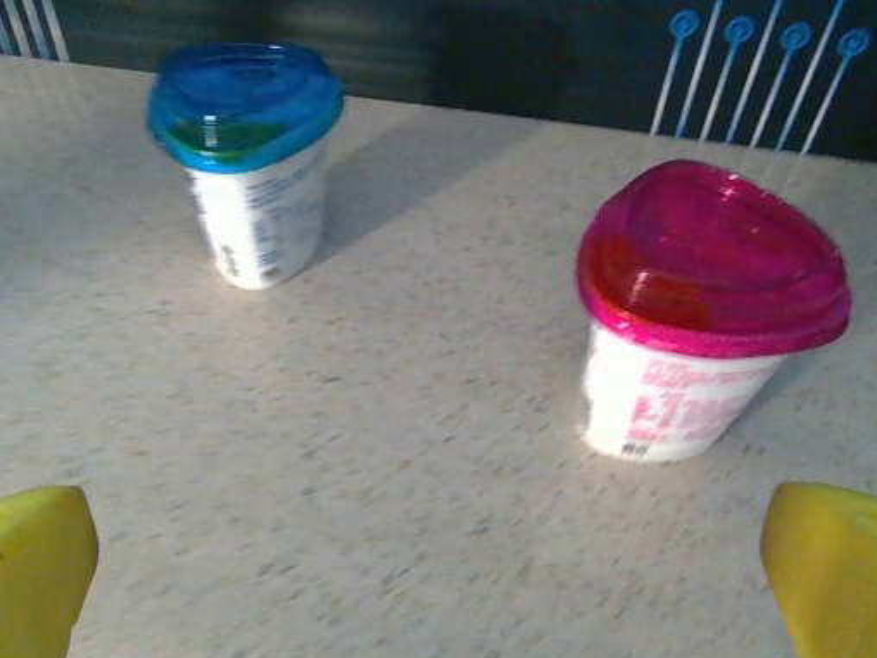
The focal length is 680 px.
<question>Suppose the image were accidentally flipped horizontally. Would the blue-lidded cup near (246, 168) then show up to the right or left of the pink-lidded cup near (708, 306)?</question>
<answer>Right.</answer>
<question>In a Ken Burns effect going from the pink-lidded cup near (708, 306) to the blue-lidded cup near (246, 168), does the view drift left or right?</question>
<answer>Left.</answer>
